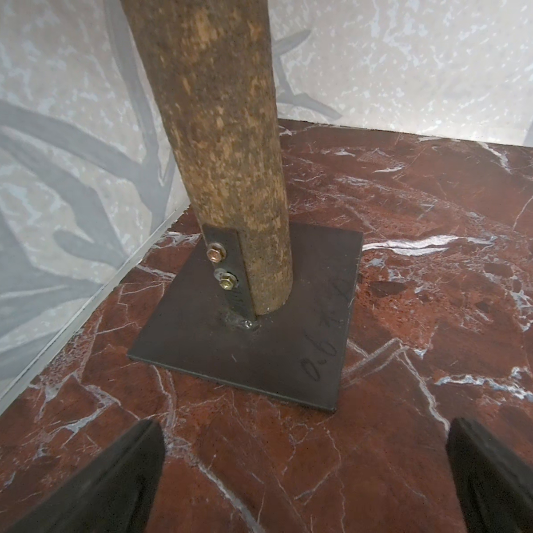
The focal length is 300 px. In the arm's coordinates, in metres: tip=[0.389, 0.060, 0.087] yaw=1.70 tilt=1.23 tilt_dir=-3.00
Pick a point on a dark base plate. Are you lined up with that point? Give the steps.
Dark base plate: pixel (281, 358)
Spot straight below the gripper: (311, 485)
Offset right in the picture ≈ -0.019 m
Offset up in the picture ≈ 0.064 m
Picture right, in the arm's axes = (cos(yaw), sin(yaw)) = (cos(1.70), sin(1.70)) = (-0.129, 0.992)
Picture up, in the arm's axes = (-sin(yaw), cos(yaw)) = (-0.992, -0.129)
Move = offset right × picture right + offset up × picture up = -0.019 × (-0.129, 0.992) + 0.064 × (-0.992, -0.129) = (-0.061, -0.027) m
Target = tip + move = (0.389, 0.060) + (-0.061, -0.027) = (0.328, 0.033) m
Length of the move = √((-0.061)² + (-0.027)²) = 0.067 m
Lined up (within 0.02 m)? 0.067 ≥ 0.02, so no
